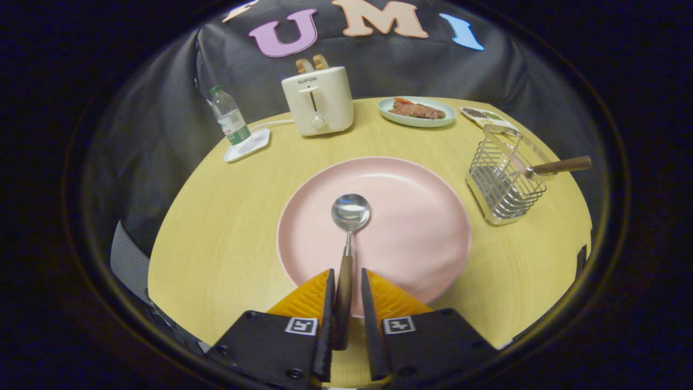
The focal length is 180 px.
How much farther from the viewer is pixel (351, 91) than pixel (415, 221)?
36.5 cm.
How much deeper does pixel (239, 161) sit in the image than pixel (396, 288)?
25.9 cm.
As seen in the photo, which lies farther from the camera: pixel (201, 176) or pixel (320, 325)?
Pixel (201, 176).
